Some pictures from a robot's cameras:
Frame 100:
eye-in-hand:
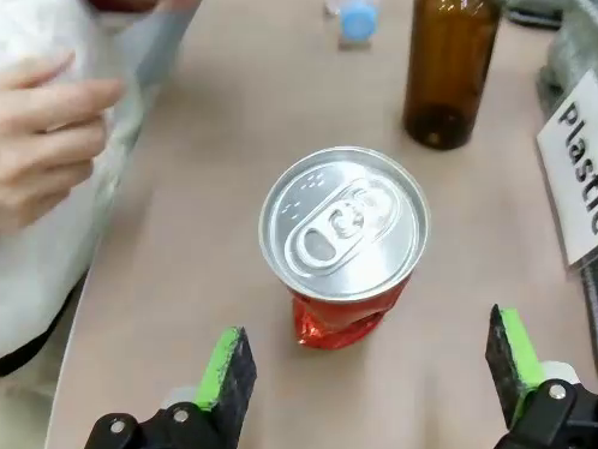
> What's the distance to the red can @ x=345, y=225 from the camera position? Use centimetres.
13.0
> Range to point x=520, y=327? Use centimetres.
11.8
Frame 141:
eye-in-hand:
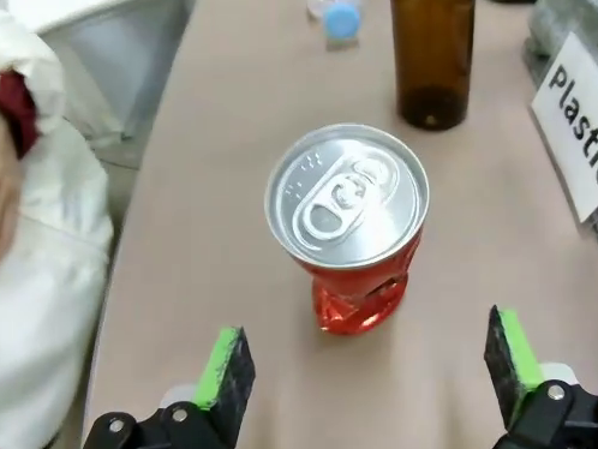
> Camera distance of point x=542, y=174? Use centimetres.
26.3
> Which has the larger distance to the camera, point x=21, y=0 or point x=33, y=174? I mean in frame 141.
point x=21, y=0
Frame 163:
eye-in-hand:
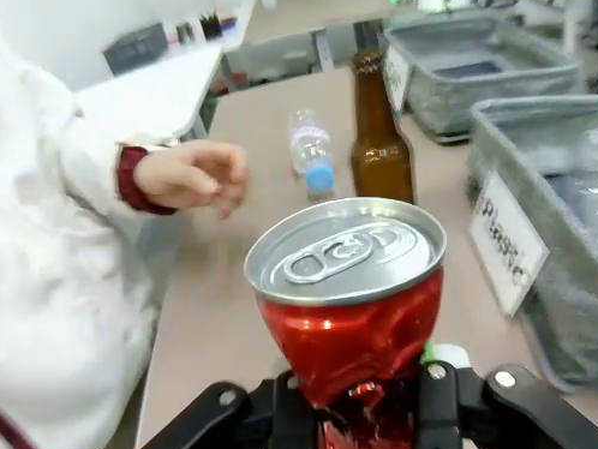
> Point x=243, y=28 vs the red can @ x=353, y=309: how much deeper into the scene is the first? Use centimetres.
160.9
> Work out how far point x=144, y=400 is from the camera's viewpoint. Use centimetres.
34.3
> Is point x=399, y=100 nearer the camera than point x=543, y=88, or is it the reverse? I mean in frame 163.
point x=543, y=88
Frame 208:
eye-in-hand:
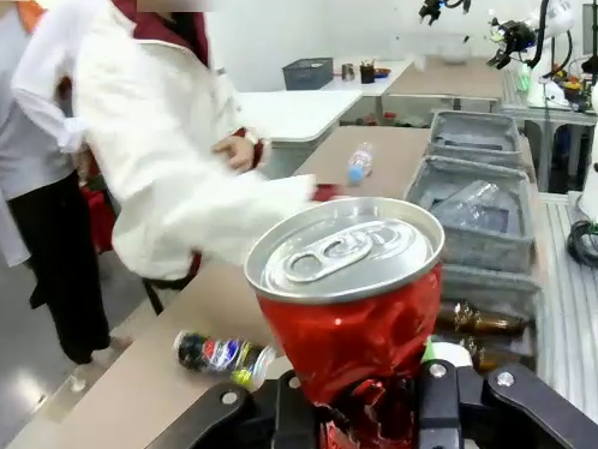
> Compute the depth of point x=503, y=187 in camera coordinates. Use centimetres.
81.5
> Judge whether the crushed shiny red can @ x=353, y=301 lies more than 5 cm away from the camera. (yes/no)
Yes.
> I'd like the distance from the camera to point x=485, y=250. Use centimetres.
60.1
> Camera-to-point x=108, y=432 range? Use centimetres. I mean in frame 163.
36.1
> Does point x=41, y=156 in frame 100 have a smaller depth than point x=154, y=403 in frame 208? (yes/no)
Yes.
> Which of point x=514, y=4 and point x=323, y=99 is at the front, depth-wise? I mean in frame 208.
point x=323, y=99
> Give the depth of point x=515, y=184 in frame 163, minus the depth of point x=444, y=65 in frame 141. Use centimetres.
6.4
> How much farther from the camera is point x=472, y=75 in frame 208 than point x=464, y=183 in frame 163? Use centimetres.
177.9
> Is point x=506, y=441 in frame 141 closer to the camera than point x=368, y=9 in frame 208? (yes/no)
Yes.
